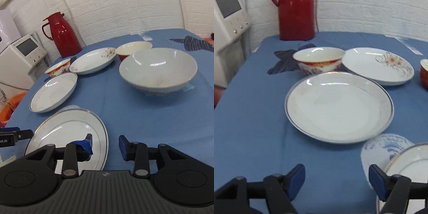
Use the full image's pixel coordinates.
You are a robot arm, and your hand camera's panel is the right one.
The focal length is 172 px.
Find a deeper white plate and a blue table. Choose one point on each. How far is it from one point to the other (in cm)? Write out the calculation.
Deeper white plate: pixel (339, 107), depth ≈ 29.5 cm
Blue table: pixel (247, 120), depth ≈ 27.1 cm
Gap across the image ≈ 16.4 cm
Depth gap = 29.5 - 27.1 = 2.4 cm
Total distance = √(gap across the image² + depth gap²) = √(16.4² + 2.4²) = 16.6 cm
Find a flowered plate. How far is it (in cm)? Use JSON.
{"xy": [378, 65], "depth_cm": 42.6}
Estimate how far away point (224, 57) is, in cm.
46.7
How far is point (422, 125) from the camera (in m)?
0.29
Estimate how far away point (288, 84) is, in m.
0.35
